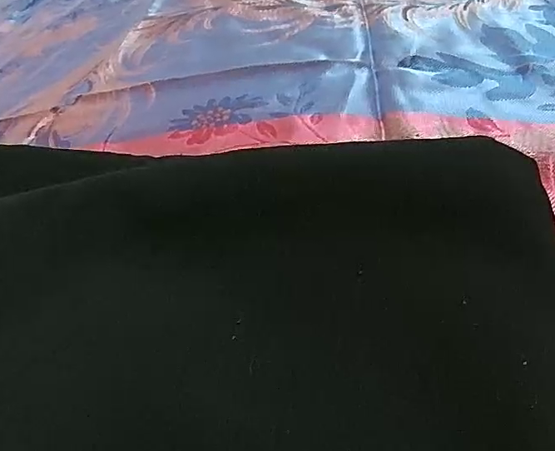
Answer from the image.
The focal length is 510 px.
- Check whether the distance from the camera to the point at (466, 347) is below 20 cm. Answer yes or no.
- yes
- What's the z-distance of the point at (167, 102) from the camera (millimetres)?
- About 281 mm from the camera.
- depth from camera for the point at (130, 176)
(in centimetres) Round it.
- Around 17 cm.
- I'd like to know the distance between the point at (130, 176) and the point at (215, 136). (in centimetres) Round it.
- Close to 8 cm.
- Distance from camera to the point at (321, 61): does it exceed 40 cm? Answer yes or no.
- no
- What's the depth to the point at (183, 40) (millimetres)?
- Around 354 mm.
